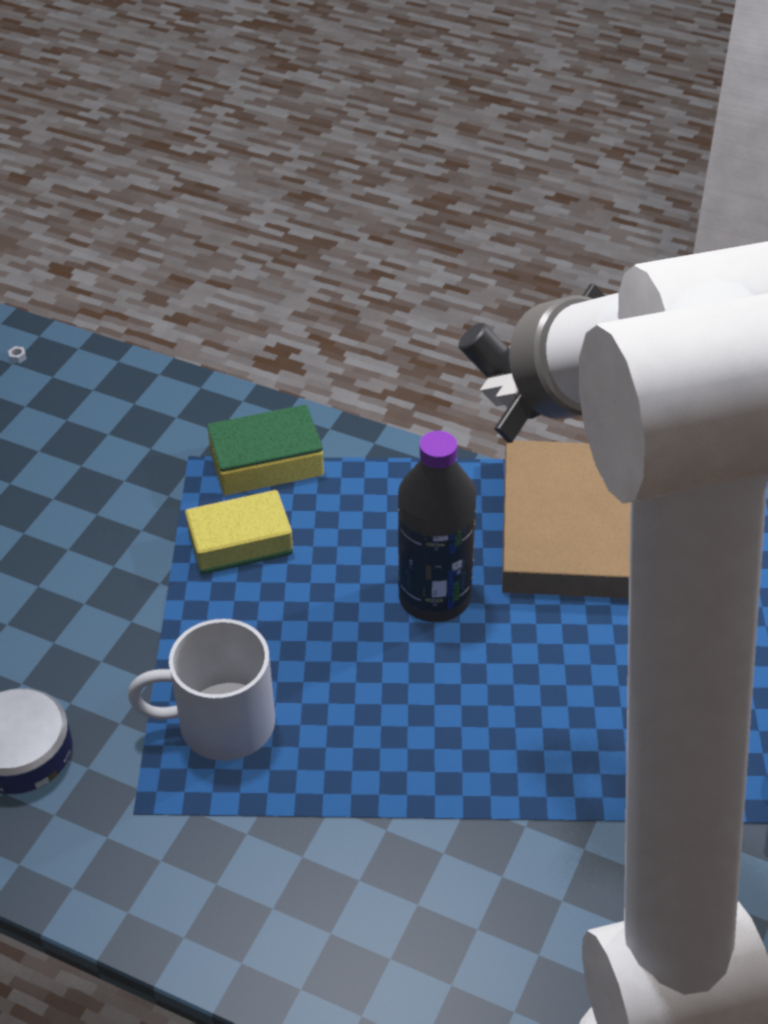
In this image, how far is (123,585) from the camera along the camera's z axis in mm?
1384

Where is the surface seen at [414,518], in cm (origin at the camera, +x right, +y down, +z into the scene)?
(2.5, 0.5, 126.3)

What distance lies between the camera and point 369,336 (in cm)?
276.6

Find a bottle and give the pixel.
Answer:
(436, 533)

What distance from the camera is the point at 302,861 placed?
46.80 inches

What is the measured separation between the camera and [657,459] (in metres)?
0.699

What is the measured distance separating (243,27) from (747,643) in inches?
118.70

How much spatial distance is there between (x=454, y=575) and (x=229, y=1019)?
409 millimetres

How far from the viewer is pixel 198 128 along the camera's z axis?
323.5 cm

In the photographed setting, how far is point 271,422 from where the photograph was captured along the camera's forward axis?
147.2 cm

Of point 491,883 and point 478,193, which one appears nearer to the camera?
point 491,883

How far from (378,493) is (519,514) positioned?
0.143 m

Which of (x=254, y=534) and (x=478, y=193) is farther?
(x=478, y=193)

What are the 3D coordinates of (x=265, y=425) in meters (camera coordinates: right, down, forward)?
(-0.113, -0.082, 1.469)

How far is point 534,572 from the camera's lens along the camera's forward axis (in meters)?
1.350

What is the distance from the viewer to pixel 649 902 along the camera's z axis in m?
0.887

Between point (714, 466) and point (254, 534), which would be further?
point (254, 534)

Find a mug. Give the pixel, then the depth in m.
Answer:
(216,671), 1.287 m

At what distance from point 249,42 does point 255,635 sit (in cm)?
252.8
